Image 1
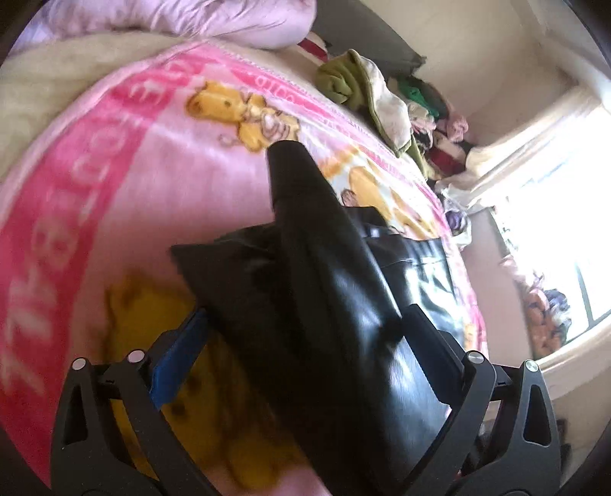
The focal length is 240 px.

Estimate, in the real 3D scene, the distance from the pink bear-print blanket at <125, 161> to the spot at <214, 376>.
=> I get 8.0in.
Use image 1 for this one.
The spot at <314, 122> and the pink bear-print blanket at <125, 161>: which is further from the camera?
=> The spot at <314, 122> is further.
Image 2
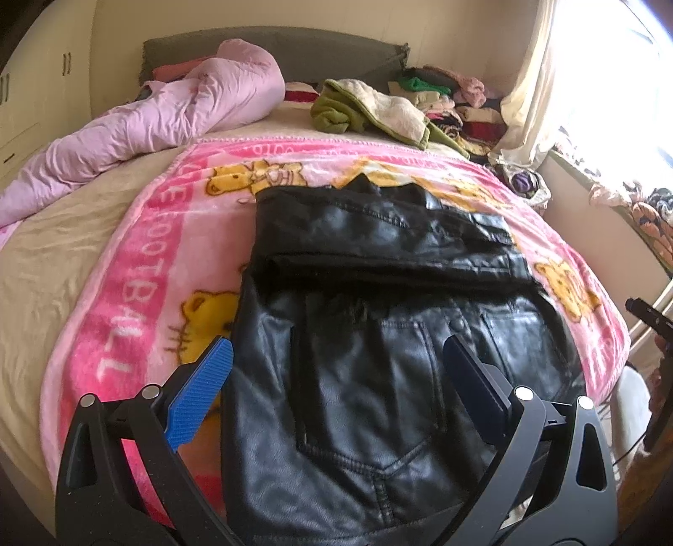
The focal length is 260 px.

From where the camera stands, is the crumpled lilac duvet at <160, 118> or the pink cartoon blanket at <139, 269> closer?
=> The nearer one is the pink cartoon blanket.
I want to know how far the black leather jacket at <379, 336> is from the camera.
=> I'd say 9.4in.
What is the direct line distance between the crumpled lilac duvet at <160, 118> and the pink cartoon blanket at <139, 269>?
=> That's roughly 23.4in.
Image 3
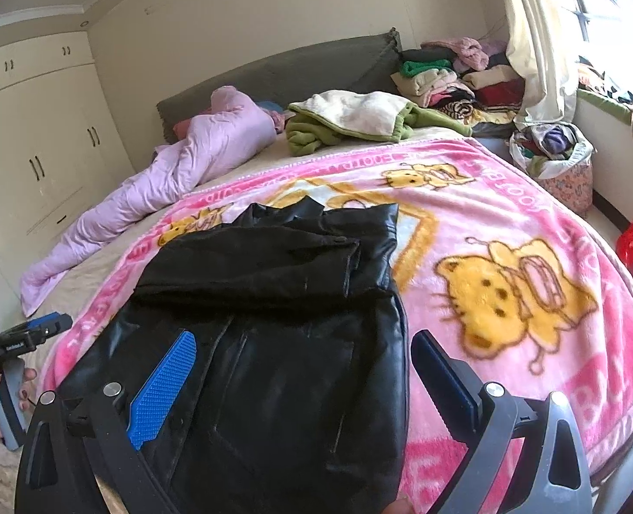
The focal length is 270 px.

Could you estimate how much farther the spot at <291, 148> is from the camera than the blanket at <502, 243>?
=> Something like 27.2in.
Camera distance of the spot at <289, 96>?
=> About 71.2in.
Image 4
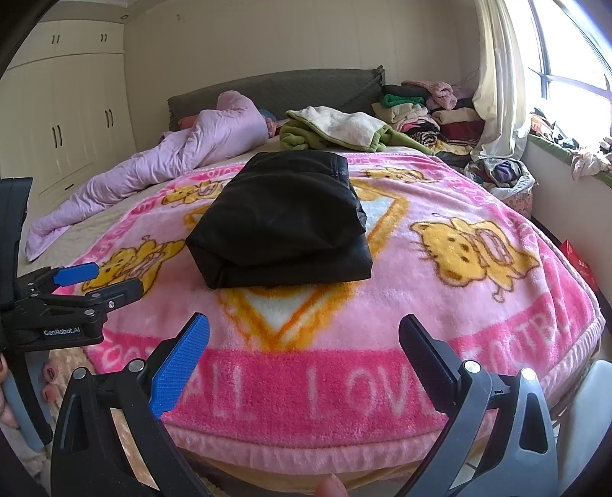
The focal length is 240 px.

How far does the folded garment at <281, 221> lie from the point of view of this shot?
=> About 9.6in from the camera.
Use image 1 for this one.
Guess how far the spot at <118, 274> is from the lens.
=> Looks like 5.2in.
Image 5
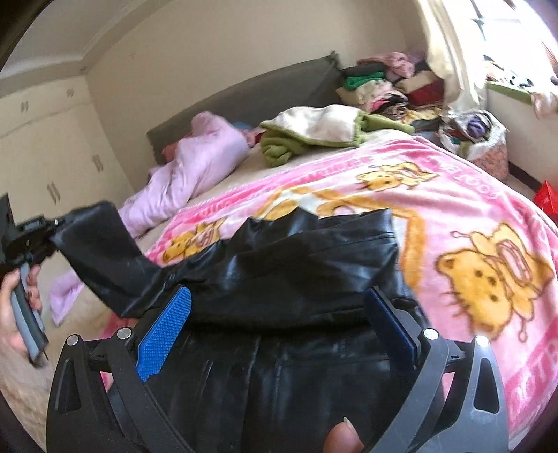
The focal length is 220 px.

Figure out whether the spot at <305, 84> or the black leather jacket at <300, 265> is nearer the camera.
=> Closer: the black leather jacket at <300, 265>
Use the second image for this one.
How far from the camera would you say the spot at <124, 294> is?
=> The spot at <124, 294> sits about 9.2in away.
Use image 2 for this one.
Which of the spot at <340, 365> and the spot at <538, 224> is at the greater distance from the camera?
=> That would be the spot at <538, 224>.
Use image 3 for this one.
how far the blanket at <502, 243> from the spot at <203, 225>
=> I get 25.0in.
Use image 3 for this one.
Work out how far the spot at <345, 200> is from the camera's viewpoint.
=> Looks like 21.6in.
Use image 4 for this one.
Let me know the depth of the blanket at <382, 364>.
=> 7.2in, roughly.
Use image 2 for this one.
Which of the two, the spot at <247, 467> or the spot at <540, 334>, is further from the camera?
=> That's the spot at <540, 334>.
